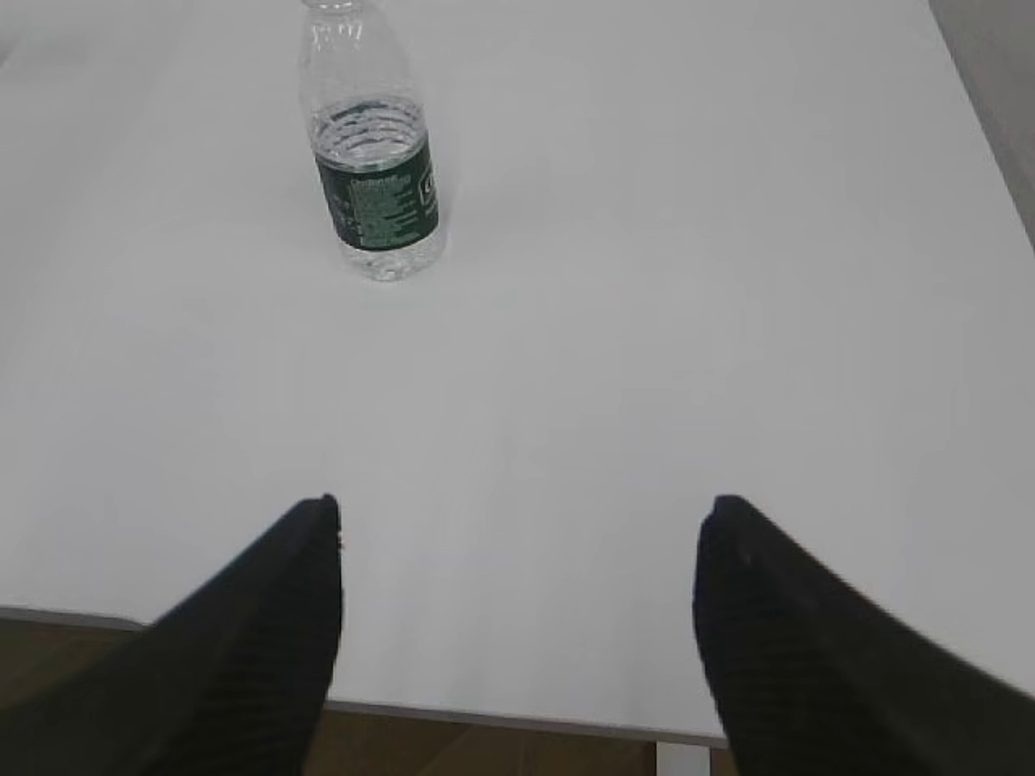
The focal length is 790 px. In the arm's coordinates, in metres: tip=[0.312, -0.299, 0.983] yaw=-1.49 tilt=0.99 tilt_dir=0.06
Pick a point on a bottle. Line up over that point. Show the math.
Bottle: pixel (361, 97)
Going straight down, the gripper lands at: (489, 732)
Offset right in the picture ≈ -0.063 m
Offset up in the picture ≈ 0.264 m
Picture right, in the arm's axes = (cos(yaw), sin(yaw)) = (cos(-1.49), sin(-1.49)) = (0.081, -0.997)
Picture up, in the arm's axes = (-sin(yaw), cos(yaw)) = (0.997, 0.081)
Move = offset right × picture right + offset up × picture up = -0.063 × (0.081, -0.997) + 0.264 × (0.997, 0.081) = (0.258, 0.084) m
New position = tip + move = (0.312, -0.299) + (0.258, 0.084) = (0.570, -0.215) m
Distance to move = √(0.258² + 0.084²) = 0.271 m
Already lined up (within 0.02 m)? 0.271 ≥ 0.02, so no
